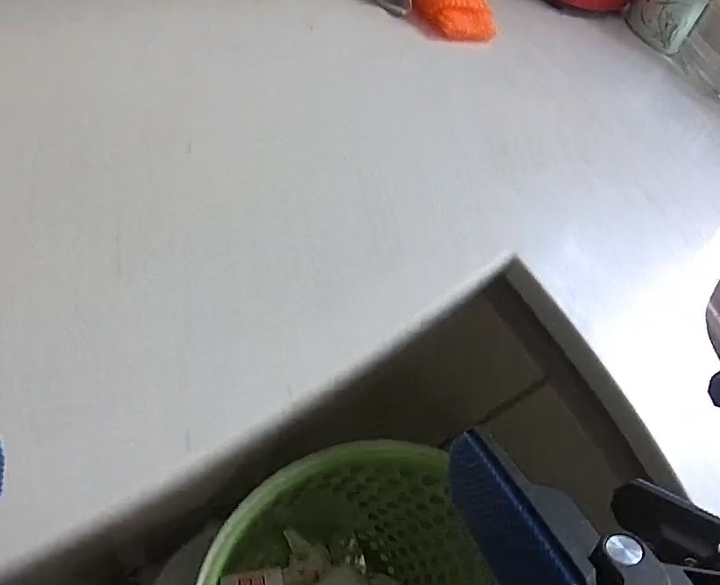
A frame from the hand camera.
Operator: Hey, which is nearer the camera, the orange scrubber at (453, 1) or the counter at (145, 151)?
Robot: the counter
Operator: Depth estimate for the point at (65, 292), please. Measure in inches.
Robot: Close to 8.7 inches.
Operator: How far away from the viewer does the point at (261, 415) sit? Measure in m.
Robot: It's about 0.221 meters away.
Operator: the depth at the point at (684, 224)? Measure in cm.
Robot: 40.1 centimeters or so.
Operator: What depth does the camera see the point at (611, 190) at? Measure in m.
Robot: The camera is 0.382 meters from the point at (611, 190).
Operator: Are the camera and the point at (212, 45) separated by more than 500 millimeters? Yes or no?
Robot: no
